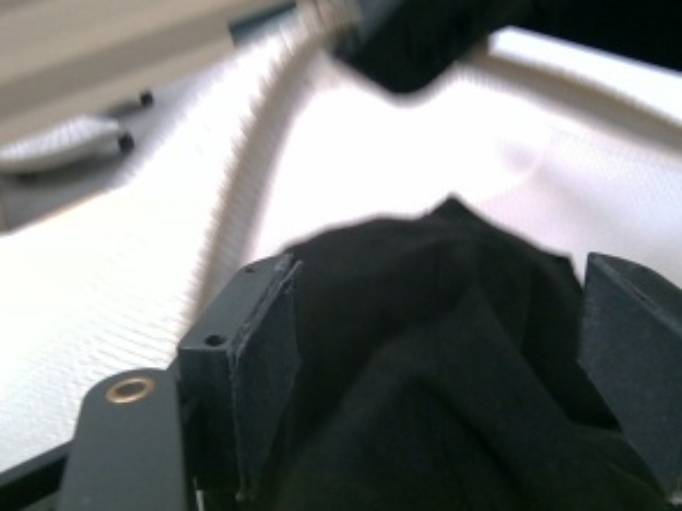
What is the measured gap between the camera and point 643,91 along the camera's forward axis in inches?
14.98

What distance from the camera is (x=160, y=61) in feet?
4.420

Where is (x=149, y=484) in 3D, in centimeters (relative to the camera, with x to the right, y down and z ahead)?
(-1.9, 2.3, 5.2)

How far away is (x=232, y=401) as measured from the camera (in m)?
0.071

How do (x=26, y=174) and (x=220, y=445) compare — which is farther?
(x=26, y=174)

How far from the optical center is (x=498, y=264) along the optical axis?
0.178 meters

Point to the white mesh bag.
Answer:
[382,172]

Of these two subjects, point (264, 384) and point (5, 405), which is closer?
point (264, 384)

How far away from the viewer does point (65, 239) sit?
36.9 cm

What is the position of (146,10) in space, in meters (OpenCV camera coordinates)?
(-0.471, -0.600, 1.276)

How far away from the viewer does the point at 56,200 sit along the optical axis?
1617 millimetres

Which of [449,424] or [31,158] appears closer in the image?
[449,424]

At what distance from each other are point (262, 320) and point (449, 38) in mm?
84

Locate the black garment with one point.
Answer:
[440,378]

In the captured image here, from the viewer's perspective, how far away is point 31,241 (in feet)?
1.233

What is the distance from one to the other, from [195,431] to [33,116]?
1.429 meters

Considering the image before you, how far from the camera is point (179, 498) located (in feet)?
0.163

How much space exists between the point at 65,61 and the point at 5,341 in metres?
1.165

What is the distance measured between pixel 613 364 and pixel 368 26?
0.090 meters
